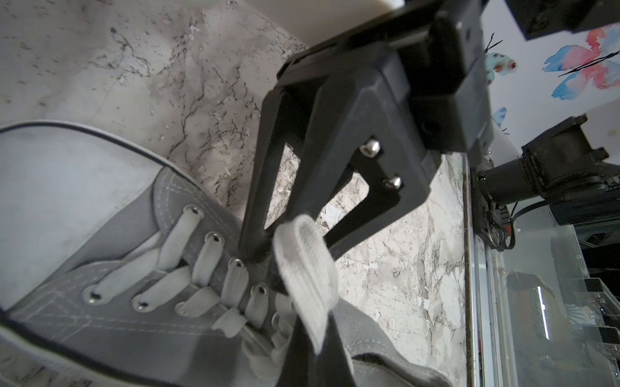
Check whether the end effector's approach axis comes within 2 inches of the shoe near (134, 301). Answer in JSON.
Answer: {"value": false}
